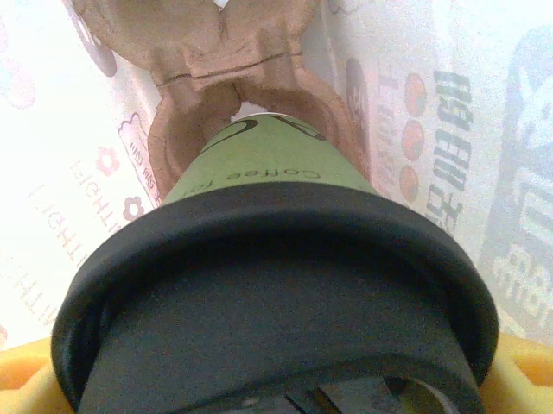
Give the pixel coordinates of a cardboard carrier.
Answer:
(229,59)

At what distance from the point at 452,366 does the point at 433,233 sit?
22 mm

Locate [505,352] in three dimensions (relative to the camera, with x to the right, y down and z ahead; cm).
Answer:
(4.8, 3.0, 7.1)

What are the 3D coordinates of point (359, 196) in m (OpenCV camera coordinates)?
(0.015, -0.003, 0.061)

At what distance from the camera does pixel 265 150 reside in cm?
9.2

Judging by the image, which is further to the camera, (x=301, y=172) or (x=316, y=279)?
(x=301, y=172)

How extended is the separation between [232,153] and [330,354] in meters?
0.062

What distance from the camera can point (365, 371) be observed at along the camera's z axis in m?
0.049

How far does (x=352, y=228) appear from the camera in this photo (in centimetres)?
5.7

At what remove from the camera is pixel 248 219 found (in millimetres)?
55

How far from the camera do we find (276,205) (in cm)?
5.6

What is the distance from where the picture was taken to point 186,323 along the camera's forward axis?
5.2 cm

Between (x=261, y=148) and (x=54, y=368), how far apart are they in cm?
6.8

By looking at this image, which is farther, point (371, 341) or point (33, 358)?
point (33, 358)

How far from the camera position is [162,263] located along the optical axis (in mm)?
62

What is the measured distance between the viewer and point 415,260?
0.065 m

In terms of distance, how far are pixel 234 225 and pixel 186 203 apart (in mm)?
11
